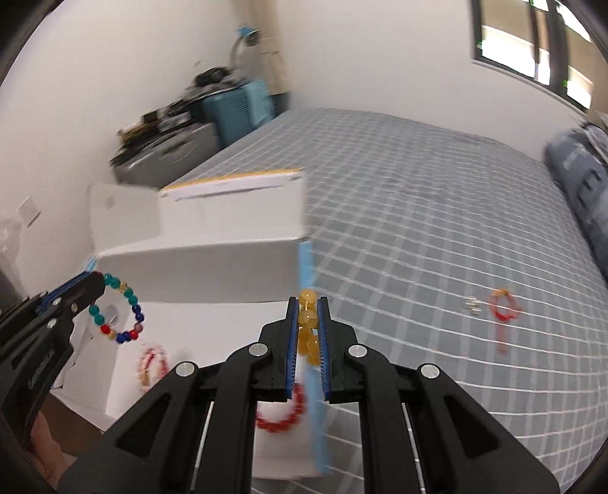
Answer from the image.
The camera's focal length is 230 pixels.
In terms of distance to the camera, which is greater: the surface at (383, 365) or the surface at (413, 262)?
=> the surface at (413, 262)
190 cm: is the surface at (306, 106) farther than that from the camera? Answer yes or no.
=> no
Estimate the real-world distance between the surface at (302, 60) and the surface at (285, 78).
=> 13.8 cm
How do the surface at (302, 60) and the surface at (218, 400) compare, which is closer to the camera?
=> the surface at (218, 400)
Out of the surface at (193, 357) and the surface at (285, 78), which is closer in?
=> the surface at (193, 357)
